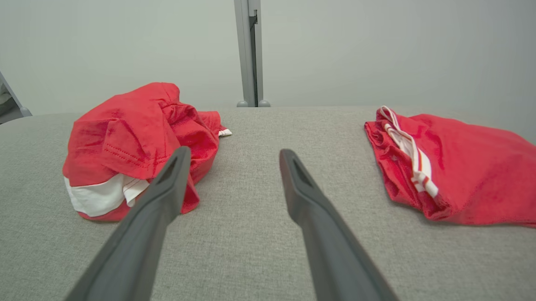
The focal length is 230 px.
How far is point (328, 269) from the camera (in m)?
0.061
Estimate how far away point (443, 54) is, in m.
0.545
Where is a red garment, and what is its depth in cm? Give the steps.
Location: (129, 133)
Opposite edges: (66, 159), (218, 142)
Size in pixels = √((218 - 66)² + (159 - 142)²) = 153 px
Actual size ≈ 14.8 cm
Distance = focal length × actual size / size in pixels = 230 × 14.8 / 153 = 22.2 cm
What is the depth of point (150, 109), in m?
0.228
